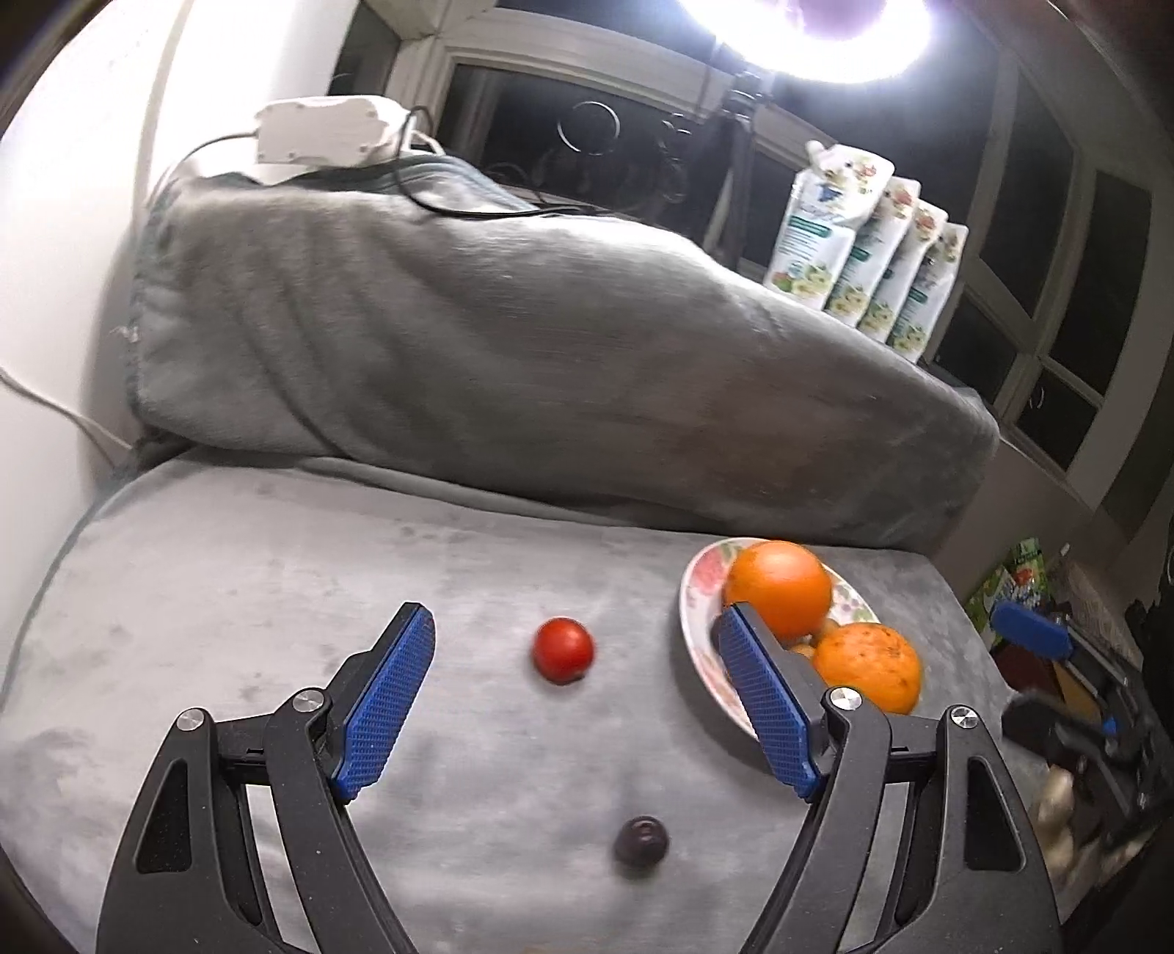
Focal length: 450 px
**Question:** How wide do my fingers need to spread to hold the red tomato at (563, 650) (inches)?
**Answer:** 1.3 in.

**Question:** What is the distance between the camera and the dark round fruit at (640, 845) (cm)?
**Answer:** 14.6 cm.

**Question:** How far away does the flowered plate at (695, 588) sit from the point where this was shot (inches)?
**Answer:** 10.7 in.

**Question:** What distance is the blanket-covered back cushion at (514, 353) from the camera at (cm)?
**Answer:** 25.6 cm.

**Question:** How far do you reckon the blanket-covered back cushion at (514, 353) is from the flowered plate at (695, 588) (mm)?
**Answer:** 181 mm.

